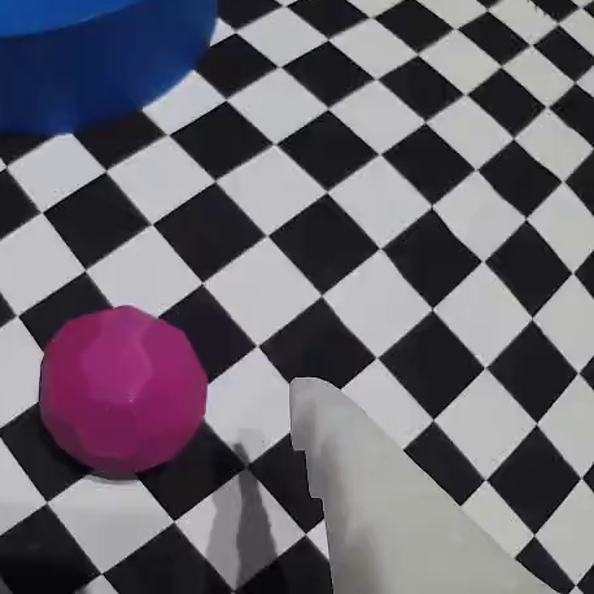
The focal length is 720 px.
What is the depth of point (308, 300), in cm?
16.8
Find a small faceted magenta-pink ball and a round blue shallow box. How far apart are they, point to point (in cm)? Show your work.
Small faceted magenta-pink ball: pixel (122, 374), depth ≈ 12.6 cm
Round blue shallow box: pixel (36, 52), depth ≈ 15.7 cm
Difference in the image plane ≈ 7.6 cm
Depth difference = 15.7 - 12.6 = 3.1 cm
Total distance = sqrt(difference in the image plane^2 + depth difference^2) = sqrt(7.6^2 + 3.1^2) = 8.2 cm
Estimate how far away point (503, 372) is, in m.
0.16
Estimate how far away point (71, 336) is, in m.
0.13
